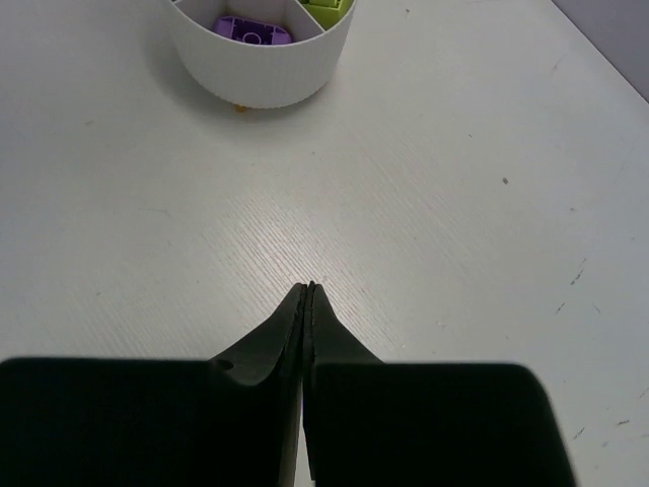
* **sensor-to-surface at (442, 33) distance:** 41.6 cm.
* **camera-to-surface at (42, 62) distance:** 33.5 cm.
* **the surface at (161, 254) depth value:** 31.1 cm.
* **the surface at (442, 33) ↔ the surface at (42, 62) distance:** 38.1 cm.
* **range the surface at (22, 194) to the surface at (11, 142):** 4.6 cm.
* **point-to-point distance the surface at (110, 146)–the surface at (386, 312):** 26.7 cm.
